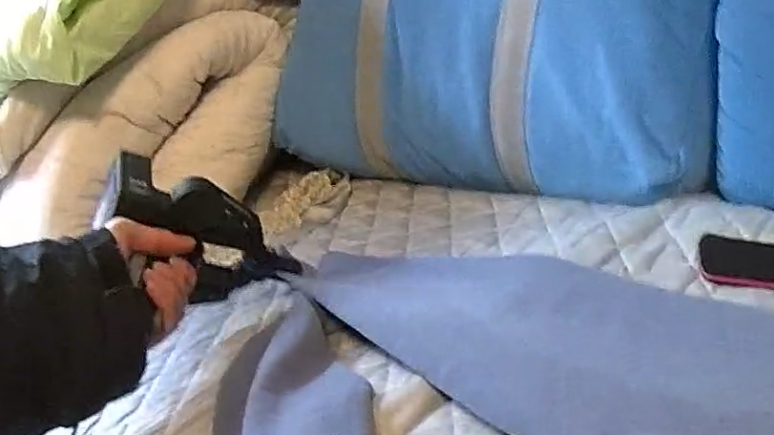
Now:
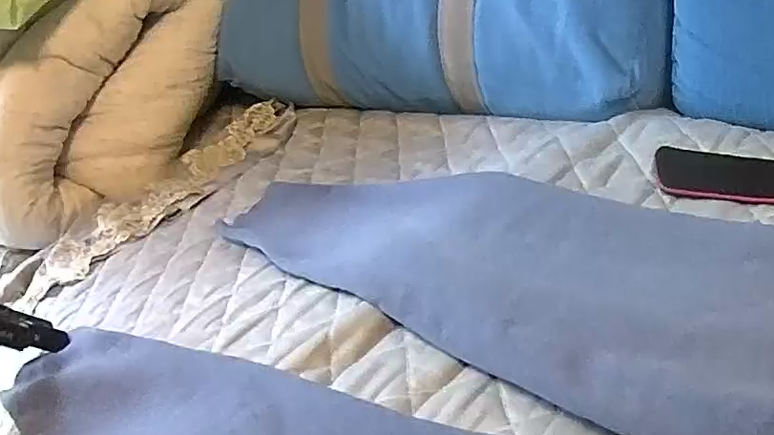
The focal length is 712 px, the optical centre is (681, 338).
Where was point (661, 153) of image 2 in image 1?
[705, 240]
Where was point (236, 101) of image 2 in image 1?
[292, 168]
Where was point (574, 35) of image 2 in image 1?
[621, 120]
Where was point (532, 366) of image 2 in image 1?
out of view
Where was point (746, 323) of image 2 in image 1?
out of view
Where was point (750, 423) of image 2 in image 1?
out of view
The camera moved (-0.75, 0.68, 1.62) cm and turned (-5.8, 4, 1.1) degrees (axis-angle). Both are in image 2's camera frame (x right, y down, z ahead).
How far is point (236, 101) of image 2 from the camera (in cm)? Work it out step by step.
Match in image 1: (292, 168)
Lens distortion: too large to triangulate
Estimated depth ≈ 76.8 cm
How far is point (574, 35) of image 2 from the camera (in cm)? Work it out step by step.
Match in image 1: (621, 120)
Lens distortion: too large to triangulate
Estimated depth ≈ 56.8 cm
